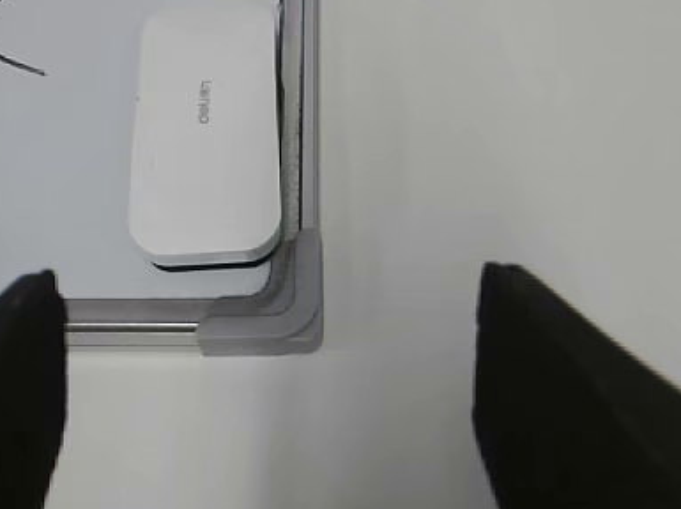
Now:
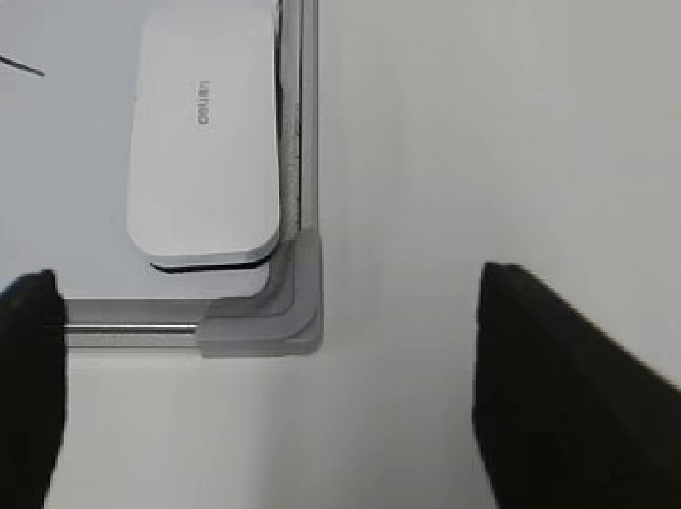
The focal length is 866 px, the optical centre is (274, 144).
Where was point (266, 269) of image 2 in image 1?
[266, 268]
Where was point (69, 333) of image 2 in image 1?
[70, 331]
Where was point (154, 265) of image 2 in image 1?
[155, 264]
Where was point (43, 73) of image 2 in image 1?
[45, 73]
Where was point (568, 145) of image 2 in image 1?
[568, 145]
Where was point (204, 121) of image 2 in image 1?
[205, 120]
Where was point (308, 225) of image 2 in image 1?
[309, 224]
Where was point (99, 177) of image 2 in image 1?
[101, 177]
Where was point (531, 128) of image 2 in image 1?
[531, 128]
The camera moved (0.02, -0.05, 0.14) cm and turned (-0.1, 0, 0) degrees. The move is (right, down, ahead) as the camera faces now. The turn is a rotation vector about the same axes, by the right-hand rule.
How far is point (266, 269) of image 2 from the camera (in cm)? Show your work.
Match in image 1: (266, 268)
Lens distortion: small
Corrected for the turn = (266, 268) rotated by (0.1, 0, 0) degrees = (266, 266)
Shift in y = 266 - 269 = -3 px, too small to triangulate
Estimated depth ≈ 35.3 cm
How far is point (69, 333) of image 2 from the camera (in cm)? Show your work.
Match in image 1: (70, 331)
Lens distortion: small
Corrected for the turn = (70, 331) rotated by (0.1, 0, 0) degrees = (70, 329)
Shift in y = 329 - 333 = -4 px, too small to triangulate
Estimated depth ≈ 34.4 cm
